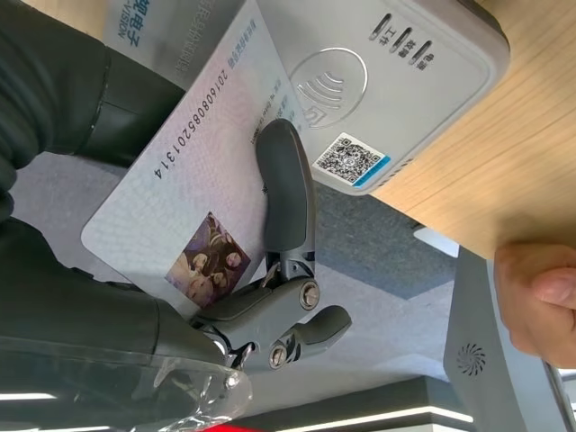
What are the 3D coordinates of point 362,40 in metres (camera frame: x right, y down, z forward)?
(0.024, -0.056, 0.124)

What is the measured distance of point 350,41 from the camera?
125 mm

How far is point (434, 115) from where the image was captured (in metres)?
0.14

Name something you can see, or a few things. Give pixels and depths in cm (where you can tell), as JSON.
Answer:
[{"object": "ID card", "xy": [190, 207]}, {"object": "white card reader", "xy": [388, 81], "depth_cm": 13.4}]

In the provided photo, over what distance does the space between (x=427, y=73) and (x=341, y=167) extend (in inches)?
2.01

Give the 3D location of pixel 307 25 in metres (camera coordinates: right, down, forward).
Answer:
(0.006, -0.060, 0.122)

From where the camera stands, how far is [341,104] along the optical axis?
143 millimetres

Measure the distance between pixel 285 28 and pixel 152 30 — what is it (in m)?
0.05

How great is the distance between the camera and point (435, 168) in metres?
0.20

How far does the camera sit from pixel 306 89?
13.9 centimetres

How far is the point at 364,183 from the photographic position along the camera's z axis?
0.17m

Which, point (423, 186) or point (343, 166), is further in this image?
point (423, 186)

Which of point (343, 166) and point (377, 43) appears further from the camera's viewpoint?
point (343, 166)

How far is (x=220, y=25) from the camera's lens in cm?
12.7

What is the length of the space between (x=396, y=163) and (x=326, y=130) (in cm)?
3.4

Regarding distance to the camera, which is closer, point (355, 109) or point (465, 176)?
point (355, 109)

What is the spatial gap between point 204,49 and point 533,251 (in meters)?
0.21

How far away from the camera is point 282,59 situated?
131 mm
